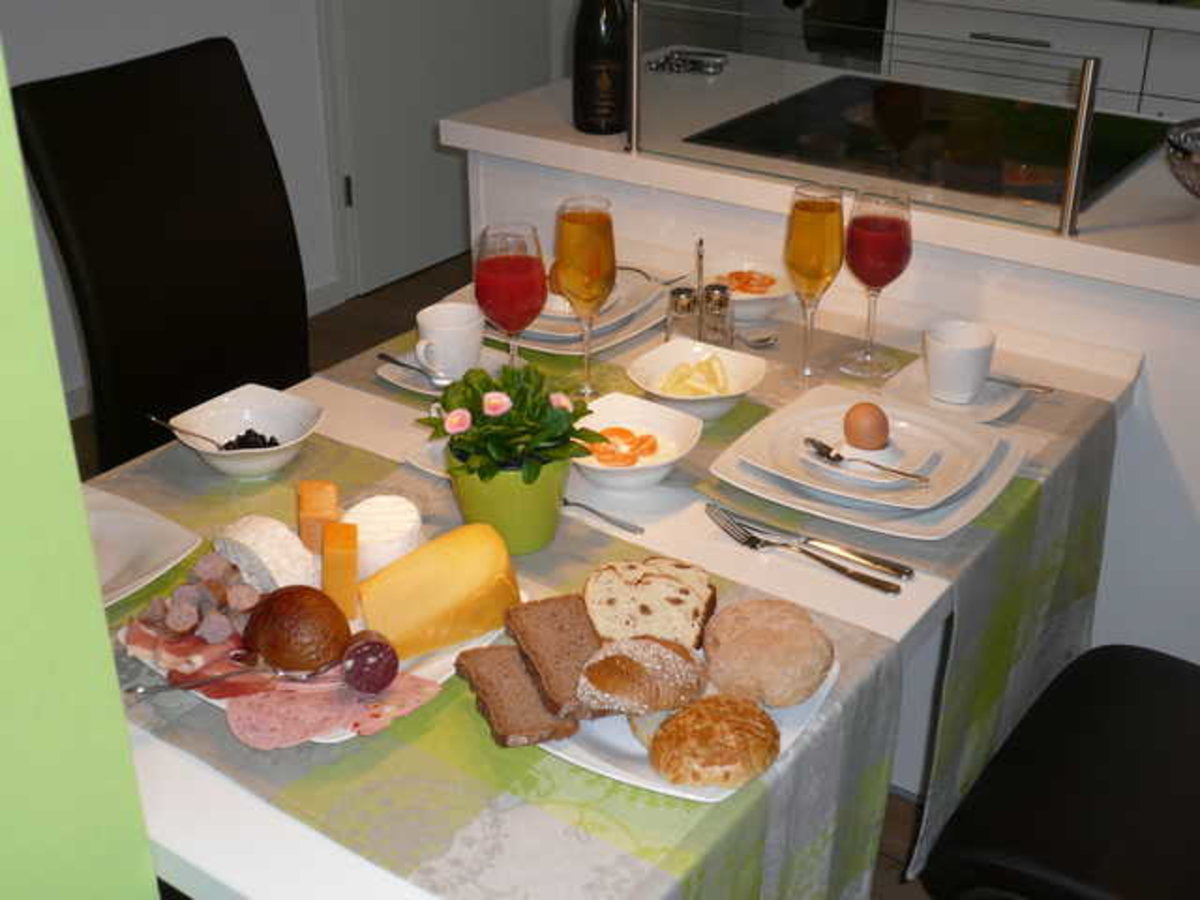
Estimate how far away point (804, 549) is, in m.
1.338
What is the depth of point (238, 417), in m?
1.480
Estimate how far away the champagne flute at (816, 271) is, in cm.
165.4
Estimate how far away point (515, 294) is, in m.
1.556
